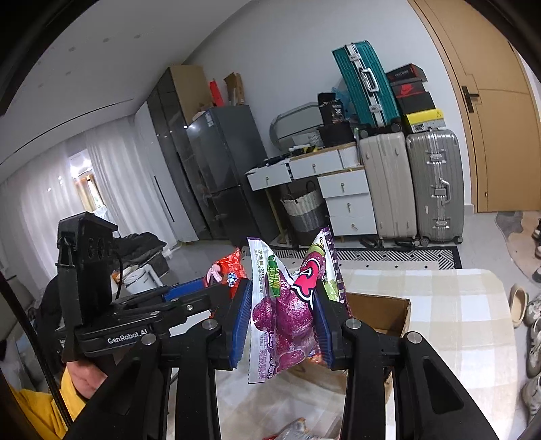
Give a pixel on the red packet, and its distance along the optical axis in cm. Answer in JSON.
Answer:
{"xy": [227, 271], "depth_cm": 17.7}

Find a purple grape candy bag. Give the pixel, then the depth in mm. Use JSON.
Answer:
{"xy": [287, 308], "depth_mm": 104}

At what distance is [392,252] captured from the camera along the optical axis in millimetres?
1425

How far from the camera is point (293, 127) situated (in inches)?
76.96

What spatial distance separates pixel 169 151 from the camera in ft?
8.54

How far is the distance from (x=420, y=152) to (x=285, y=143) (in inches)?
56.54

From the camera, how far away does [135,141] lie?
112.81 inches

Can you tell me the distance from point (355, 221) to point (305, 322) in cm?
165.6

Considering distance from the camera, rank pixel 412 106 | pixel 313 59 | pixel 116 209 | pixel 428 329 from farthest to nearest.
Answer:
pixel 116 209 → pixel 313 59 → pixel 412 106 → pixel 428 329

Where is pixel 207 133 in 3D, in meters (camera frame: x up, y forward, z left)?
(1.097, 1.941, 0.793)

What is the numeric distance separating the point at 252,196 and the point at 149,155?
94.40 inches

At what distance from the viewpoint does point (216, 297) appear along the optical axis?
0.538 feet

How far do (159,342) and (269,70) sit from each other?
2.51m

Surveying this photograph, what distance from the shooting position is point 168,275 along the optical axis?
1856mm

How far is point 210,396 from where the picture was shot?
0.04 m

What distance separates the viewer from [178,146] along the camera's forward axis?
2.43 metres

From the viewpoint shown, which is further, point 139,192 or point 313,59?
point 139,192

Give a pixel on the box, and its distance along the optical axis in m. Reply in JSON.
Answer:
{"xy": [382, 311], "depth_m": 0.356}

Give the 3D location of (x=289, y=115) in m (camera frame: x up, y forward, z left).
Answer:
(1.250, 1.908, -0.091)

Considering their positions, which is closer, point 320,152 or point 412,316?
point 412,316
